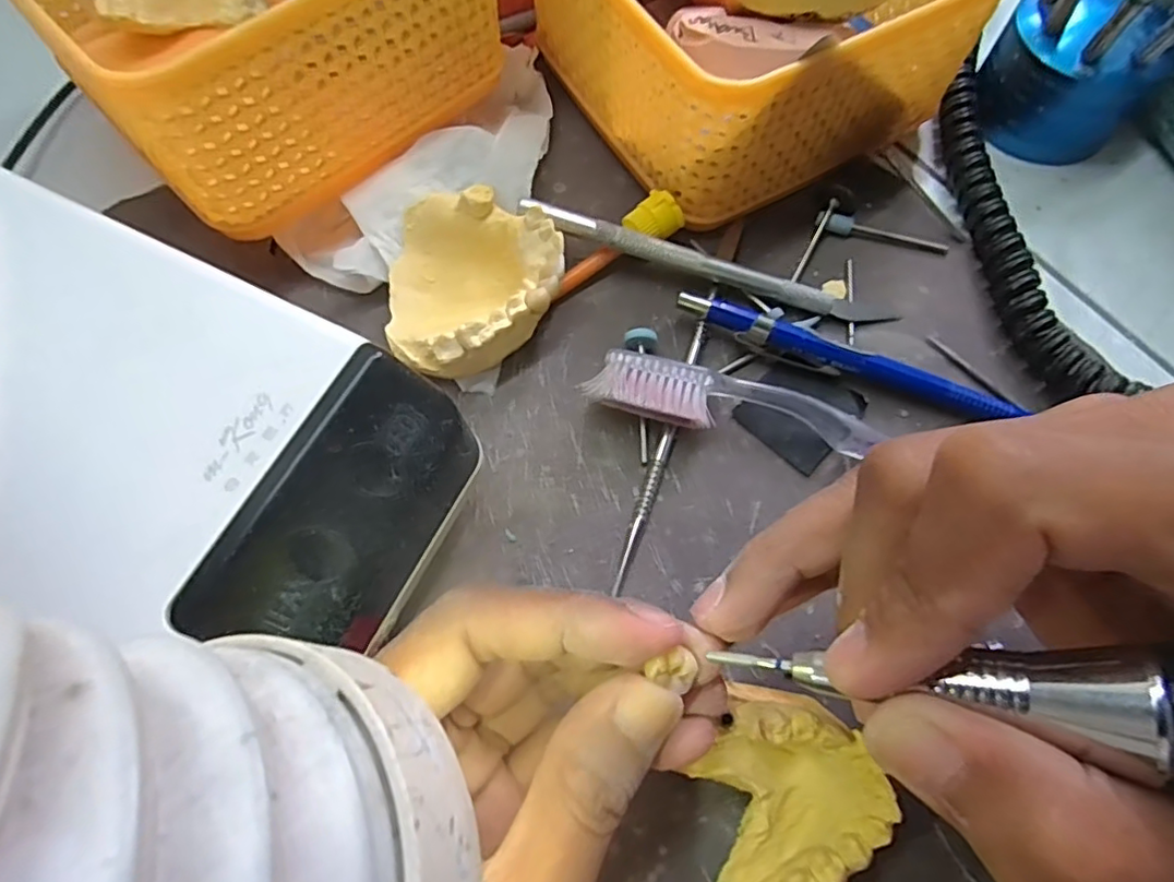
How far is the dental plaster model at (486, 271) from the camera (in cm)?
21.9
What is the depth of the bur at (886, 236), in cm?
24.0
